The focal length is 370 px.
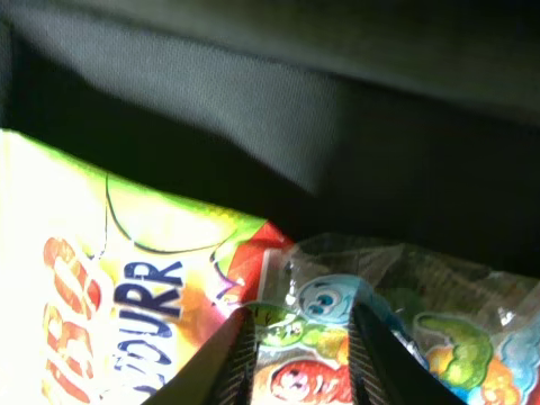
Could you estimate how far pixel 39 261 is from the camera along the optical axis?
0.119 m

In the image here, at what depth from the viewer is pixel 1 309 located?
0.128 meters

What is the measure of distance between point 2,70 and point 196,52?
61mm

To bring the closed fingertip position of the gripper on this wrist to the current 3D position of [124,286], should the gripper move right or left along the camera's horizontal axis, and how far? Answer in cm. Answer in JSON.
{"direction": "left", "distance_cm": 4.9}

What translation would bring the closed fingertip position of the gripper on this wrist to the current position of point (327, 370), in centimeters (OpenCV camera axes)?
(0.9, 1.3, 0.7)

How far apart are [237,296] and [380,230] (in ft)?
0.145

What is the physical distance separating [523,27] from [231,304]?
9.9 cm

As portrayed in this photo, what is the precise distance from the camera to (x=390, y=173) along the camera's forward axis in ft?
0.303

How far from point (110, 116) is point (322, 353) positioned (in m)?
0.088

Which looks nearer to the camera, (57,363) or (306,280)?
(306,280)

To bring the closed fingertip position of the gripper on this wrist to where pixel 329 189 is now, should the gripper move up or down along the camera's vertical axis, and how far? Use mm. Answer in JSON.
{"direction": "up", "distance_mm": 38}

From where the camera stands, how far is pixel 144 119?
0.331 feet

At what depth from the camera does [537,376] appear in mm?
95

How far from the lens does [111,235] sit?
0.108 m

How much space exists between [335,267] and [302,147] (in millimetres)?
34

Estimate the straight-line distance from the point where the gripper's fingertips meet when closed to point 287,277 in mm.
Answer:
15

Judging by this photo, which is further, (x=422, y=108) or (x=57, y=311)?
(x=57, y=311)

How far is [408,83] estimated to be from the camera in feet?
0.271

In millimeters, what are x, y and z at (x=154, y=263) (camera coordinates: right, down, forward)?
(-33, 18, 107)

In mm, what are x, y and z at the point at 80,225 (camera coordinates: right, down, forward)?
(-55, 7, 110)

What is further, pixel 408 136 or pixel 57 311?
pixel 57 311

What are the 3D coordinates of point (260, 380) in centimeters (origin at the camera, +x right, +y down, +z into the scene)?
(-0.2, 5.1, 10.4)

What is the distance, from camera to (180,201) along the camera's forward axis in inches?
4.09

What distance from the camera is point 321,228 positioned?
4.02 inches

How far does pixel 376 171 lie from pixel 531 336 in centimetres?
6.3
